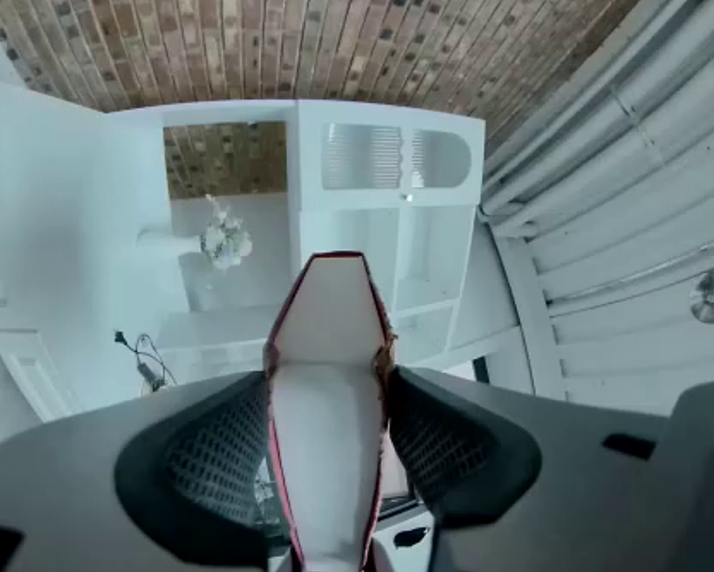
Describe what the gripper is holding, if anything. A pale object with dark reddish edges
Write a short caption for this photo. Gripper in a room with white shelving
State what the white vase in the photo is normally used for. It is normally used to hold and display flowers.
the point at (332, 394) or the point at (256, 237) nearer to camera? The point at (332, 394).
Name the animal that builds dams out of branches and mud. The beaver
